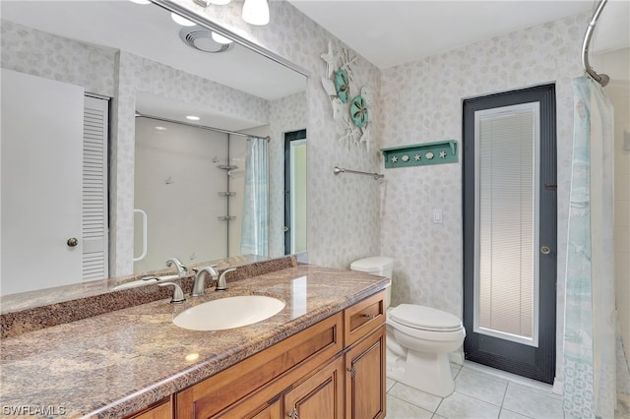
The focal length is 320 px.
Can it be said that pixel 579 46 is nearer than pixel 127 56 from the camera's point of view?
No

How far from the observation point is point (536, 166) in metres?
2.11

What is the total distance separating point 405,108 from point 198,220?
1.96 metres

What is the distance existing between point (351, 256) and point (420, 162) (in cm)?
93

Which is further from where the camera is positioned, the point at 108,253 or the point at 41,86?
the point at 108,253

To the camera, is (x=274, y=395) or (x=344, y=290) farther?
(x=344, y=290)

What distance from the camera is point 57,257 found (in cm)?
103

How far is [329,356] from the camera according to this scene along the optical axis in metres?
1.18

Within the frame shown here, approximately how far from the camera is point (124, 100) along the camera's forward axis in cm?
118

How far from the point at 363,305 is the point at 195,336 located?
2.48 ft

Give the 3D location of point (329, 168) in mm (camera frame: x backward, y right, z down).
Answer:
(-2186, 98, -281)

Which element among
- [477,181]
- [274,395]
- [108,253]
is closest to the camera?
[274,395]

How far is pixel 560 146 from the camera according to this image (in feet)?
6.52

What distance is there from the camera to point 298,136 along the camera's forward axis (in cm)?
197

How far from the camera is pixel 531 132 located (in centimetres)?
214

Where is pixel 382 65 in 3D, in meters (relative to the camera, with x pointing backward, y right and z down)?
(-2.67, 0.57, -1.21)

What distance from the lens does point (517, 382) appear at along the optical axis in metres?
2.13

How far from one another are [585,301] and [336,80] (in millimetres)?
1915

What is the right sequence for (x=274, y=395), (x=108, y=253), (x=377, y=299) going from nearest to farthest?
(x=274, y=395), (x=108, y=253), (x=377, y=299)

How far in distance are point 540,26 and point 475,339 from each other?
220cm

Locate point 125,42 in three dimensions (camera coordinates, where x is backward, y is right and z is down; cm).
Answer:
(-118, -70, -62)

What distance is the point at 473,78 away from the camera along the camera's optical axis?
2.31m

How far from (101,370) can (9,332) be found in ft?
1.44
